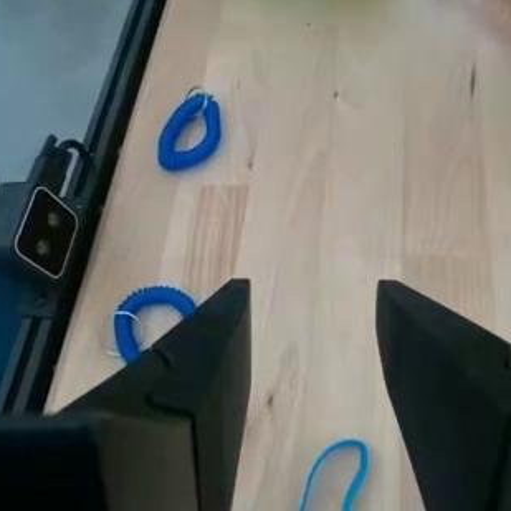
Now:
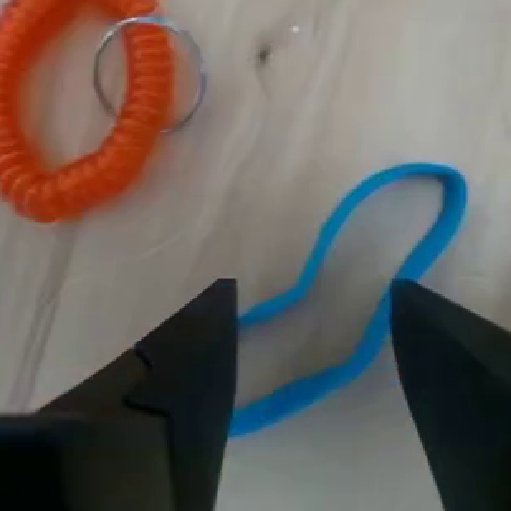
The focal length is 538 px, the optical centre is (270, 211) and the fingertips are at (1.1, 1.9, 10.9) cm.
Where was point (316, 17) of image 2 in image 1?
[290, 377]
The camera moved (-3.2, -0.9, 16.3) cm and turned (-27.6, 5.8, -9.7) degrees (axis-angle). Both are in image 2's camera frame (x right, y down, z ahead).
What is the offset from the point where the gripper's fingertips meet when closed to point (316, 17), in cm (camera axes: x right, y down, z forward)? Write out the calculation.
Match in image 1: (290, 377)
Lens distortion: small
Without the rotation = (290, 377) rotated by (27.6, -5.8, 9.7) degrees = (229, 109)
Shift in y = 109 - 17 = 92 px
Pixels from centre = 109 - 211 = -102 px
Depth = (focal length * move down - pixels from centre * move ahead) / shift = (538 * (-0.9) - (-102) * 16.3) / 92 = (-484.2 - (-1662.6)) / 92 = 1178.4 / 92 = 12.8 cm
Right of the camera = (x - centre x) * depth / focal length = (316 - 270) * 12.8 / 538 = 1.1 cm
Down from the camera = (y - centre y) * depth / focal length = (17 - 211) * 12.8 / 538 = -4.6 cm
Offset = (right, down, depth) - fingertips = (1.1, -4.6, 12.8) - (1.1, 1.9, 10.9) = (0.0, -6.5, 1.9) cm
Is that point where the fingertips would close? no
